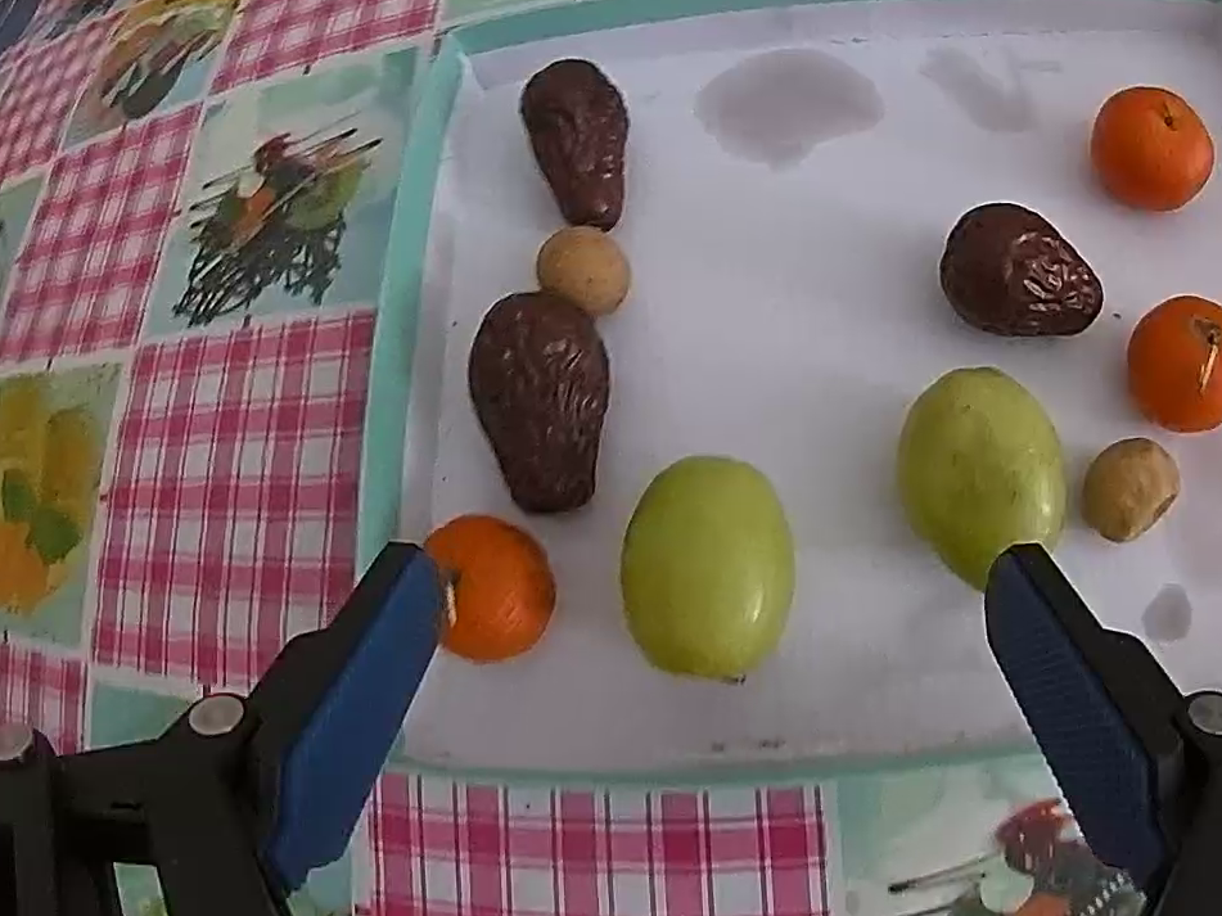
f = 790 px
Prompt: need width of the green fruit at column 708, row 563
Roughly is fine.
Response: ~4 centimetres.

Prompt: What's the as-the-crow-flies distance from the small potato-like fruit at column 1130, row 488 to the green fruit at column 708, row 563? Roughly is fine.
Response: ~10 centimetres.

